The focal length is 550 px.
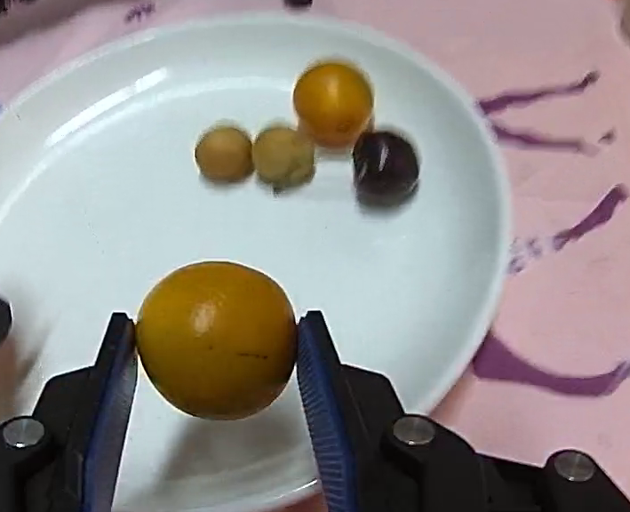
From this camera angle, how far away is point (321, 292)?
0.204 m

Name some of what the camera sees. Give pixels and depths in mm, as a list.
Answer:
- yellow-orange fruit (218, 340): 107 mm

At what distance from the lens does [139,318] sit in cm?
11.4

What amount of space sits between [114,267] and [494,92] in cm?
20.3

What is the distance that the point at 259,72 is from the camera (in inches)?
10.81

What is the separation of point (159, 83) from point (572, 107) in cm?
22.1

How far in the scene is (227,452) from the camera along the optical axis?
0.166m

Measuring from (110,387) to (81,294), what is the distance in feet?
0.451

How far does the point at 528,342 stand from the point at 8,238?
0.232 m

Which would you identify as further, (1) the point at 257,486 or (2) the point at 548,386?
(2) the point at 548,386

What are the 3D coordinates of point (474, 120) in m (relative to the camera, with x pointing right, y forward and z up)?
(0.065, 0.209, 0.052)

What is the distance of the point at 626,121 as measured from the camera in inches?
9.41

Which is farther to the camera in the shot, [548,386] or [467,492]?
[548,386]

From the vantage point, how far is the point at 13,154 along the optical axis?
252 millimetres

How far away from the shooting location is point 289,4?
348 millimetres

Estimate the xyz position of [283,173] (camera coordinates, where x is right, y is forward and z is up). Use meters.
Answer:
(-0.013, 0.226, 0.034)

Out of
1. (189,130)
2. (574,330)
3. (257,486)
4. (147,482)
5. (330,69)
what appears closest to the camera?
(257,486)

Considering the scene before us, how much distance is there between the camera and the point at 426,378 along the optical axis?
6.01 inches
